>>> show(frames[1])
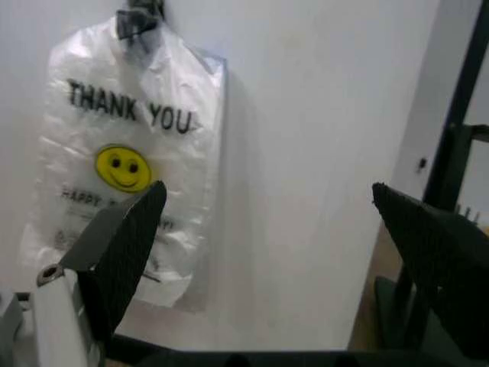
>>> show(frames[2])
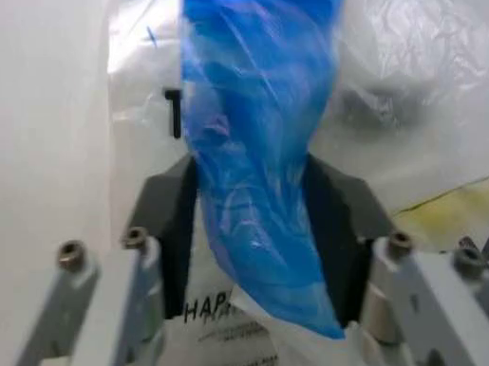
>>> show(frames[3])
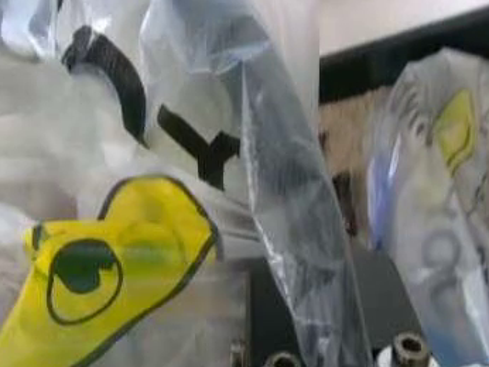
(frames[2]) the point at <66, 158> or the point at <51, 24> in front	point at <51, 24>
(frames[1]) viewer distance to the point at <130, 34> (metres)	0.431
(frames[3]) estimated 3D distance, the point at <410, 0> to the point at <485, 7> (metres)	0.069
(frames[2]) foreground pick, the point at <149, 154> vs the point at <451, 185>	point at <149, 154>
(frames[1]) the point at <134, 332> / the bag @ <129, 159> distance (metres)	0.326
